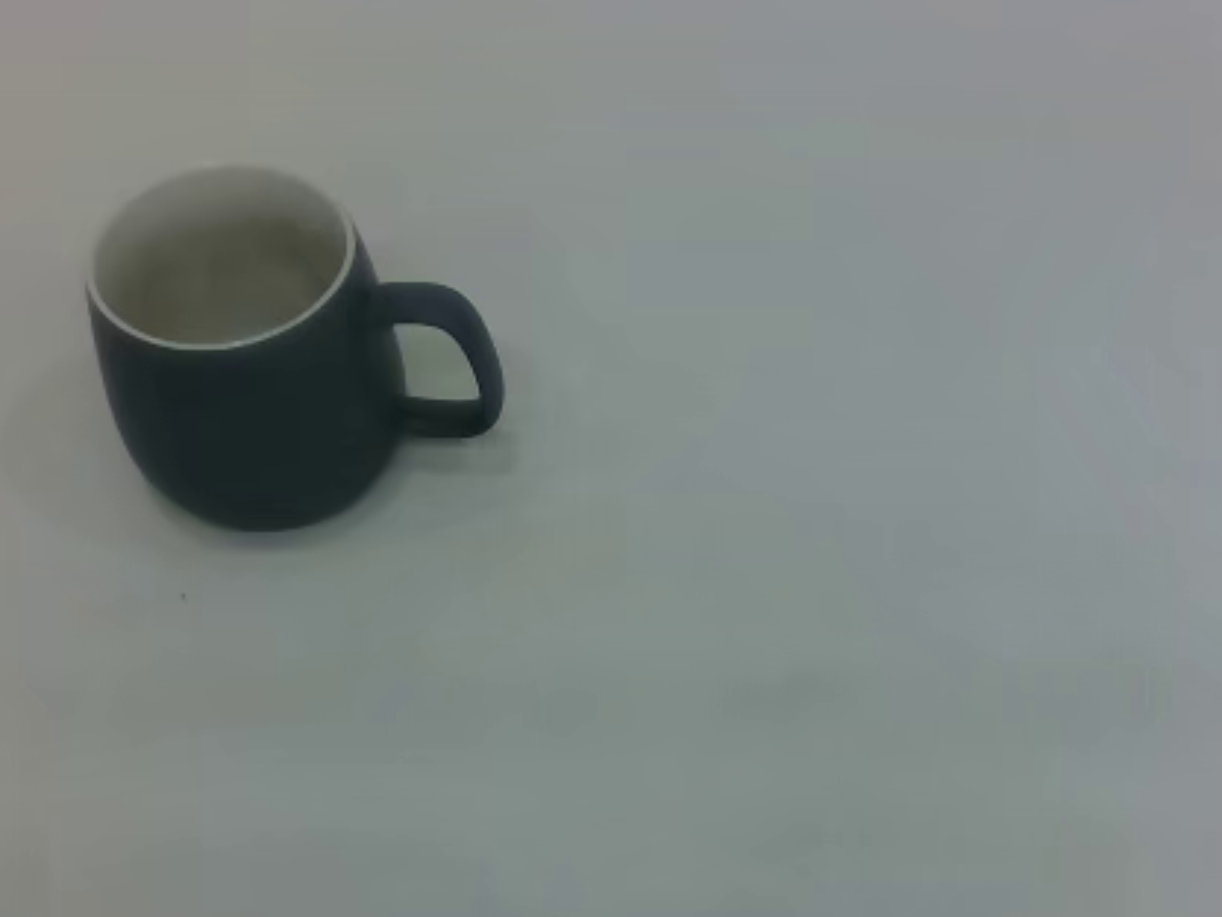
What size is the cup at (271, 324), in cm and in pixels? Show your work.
Real size ≈ 11.3 cm
Edge pixels: (188, 173), (362, 490)
Size in pixels = √((362 - 188)² + (490 - 173)²) = 362 px
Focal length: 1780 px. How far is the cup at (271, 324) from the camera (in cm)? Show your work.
Distance from the camera = focal length · real size / size in pixels = 1780 · 11.3 / 362 = 55.6 cm
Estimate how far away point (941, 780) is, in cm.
53.4
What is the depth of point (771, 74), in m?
0.711
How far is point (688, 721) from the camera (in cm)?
54.7
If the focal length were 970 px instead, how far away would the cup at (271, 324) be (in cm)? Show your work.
Distance from the camera = focal length · real size / size in pixels = 970 · 11.3 / 362 = 30.3 cm
